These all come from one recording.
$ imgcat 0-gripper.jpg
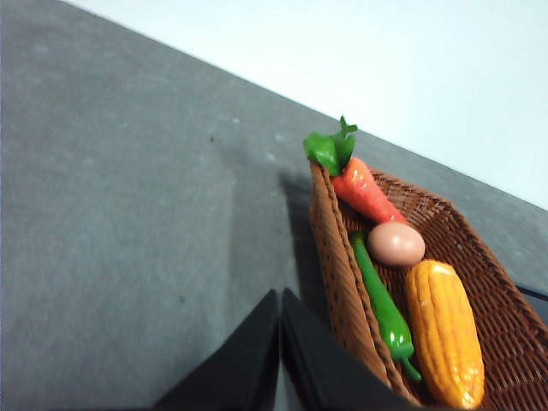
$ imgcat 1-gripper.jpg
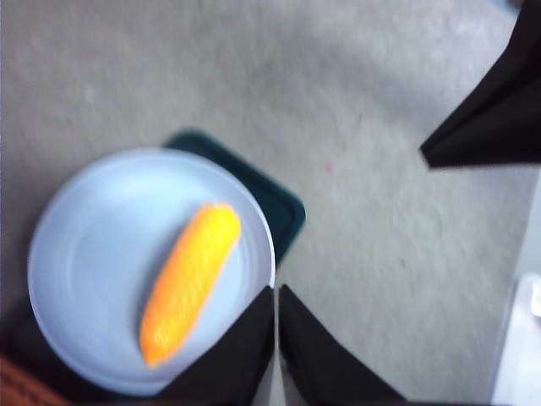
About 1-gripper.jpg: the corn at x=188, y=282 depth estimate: 12.8 in
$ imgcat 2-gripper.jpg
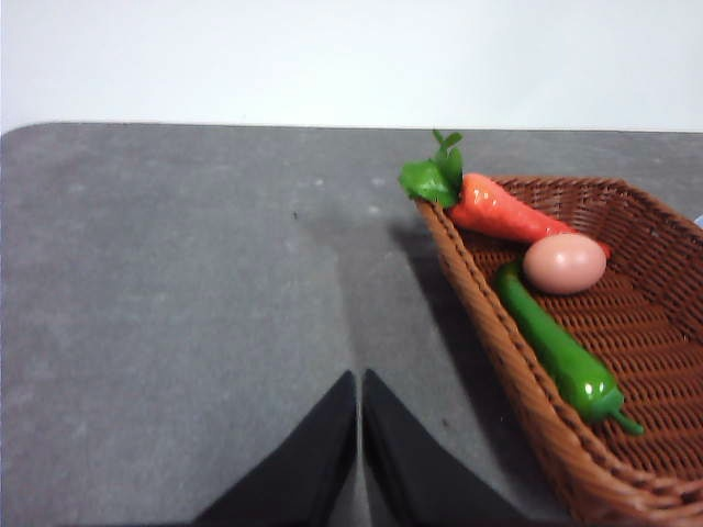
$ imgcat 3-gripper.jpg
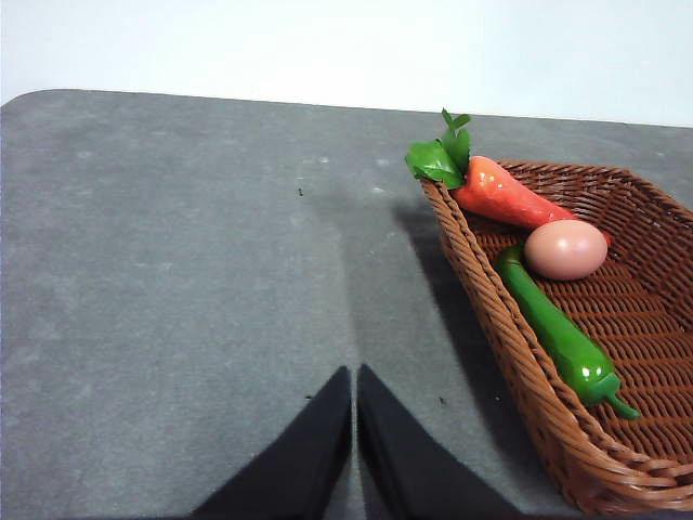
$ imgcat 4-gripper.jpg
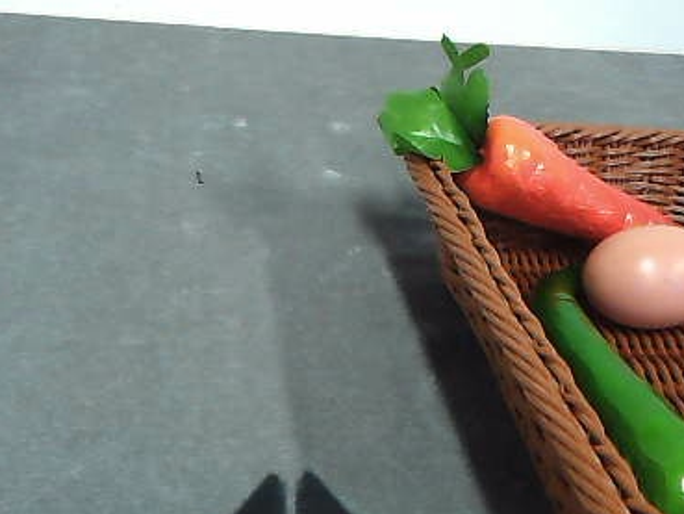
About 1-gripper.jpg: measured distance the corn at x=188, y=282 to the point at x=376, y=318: 7.6 in
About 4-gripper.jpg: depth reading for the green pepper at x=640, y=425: 10.7 in
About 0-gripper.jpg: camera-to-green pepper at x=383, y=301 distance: 11.3 in
